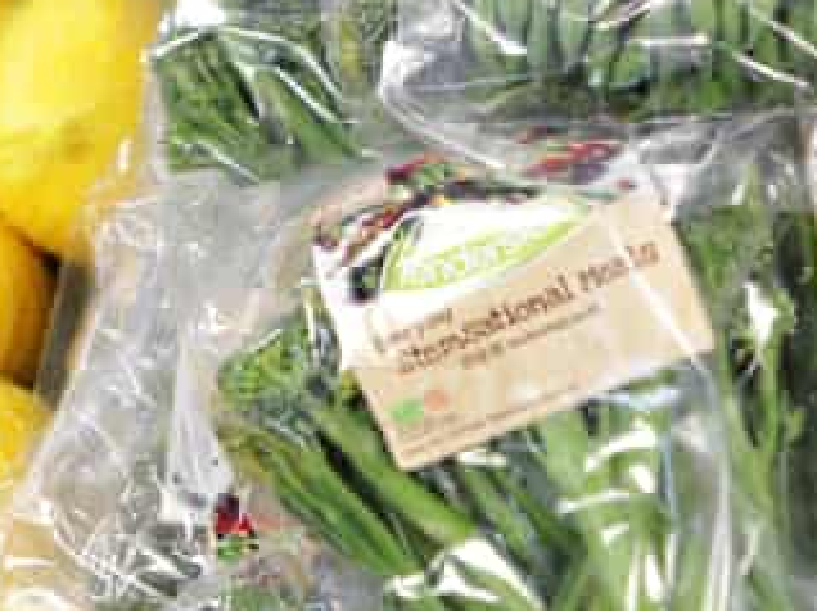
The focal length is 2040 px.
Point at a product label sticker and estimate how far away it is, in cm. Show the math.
Location: (499, 304)
Edge pixels: (330, 314), (694, 293)
Size in pixels = √((694 − 330)² + (314 − 293)²) = 365 px
True size ≈ 9.6 cm
Depth = focal length × true size ÷ size in pixels = 2040 × 9.6 ÷ 365 = 53.7 cm
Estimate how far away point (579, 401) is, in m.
0.531
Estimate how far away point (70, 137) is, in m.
0.796
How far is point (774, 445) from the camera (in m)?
0.531
